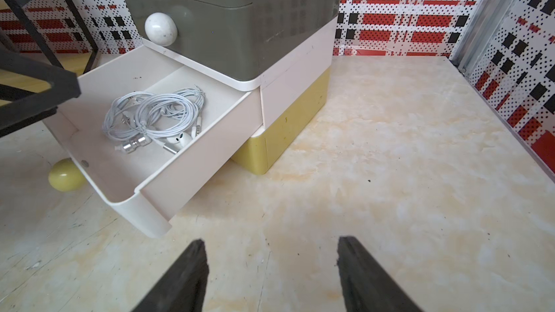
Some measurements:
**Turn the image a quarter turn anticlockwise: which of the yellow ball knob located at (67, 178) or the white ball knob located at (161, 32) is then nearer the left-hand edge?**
the white ball knob

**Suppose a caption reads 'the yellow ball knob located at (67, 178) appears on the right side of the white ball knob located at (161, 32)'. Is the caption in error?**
yes

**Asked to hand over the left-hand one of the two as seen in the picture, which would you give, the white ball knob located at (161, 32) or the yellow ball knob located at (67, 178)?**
the yellow ball knob

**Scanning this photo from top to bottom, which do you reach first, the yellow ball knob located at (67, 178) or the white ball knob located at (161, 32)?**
the white ball knob

